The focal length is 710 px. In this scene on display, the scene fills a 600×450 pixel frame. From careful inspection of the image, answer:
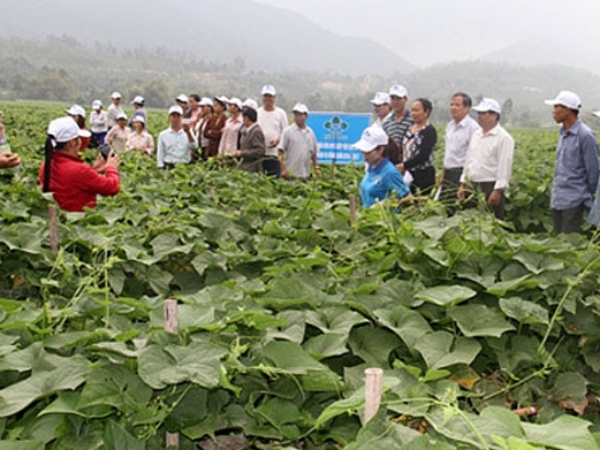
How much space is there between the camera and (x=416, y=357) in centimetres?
251

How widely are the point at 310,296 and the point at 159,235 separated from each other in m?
1.53

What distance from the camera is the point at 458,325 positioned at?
2.57 metres

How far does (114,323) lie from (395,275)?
1.36 m

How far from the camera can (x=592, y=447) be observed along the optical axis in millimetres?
1601

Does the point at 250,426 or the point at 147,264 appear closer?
the point at 250,426

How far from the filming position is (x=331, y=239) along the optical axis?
4.00 meters

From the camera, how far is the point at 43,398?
80.9 inches

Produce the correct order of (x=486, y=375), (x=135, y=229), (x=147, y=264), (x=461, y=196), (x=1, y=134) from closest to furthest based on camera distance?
1. (x=486, y=375)
2. (x=147, y=264)
3. (x=135, y=229)
4. (x=461, y=196)
5. (x=1, y=134)

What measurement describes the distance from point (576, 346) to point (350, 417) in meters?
1.21

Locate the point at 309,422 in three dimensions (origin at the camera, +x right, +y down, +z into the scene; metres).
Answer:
(0.03, 0.59, 2.12)

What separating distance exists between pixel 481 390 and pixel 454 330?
249mm

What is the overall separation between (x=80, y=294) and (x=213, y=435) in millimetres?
1067

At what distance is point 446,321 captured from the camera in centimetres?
270

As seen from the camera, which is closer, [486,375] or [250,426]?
[250,426]

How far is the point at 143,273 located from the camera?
3.72 m

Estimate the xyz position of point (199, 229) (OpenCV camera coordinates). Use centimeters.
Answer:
(-62, 3, 441)

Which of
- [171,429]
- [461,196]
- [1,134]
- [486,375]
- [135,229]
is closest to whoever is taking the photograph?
[171,429]

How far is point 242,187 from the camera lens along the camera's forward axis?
6.23 m

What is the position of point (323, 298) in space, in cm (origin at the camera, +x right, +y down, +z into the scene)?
(9, 29, 278)

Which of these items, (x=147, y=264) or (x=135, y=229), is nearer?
(x=147, y=264)

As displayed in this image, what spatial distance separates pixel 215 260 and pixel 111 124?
10.5m

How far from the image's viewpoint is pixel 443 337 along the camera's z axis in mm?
2471
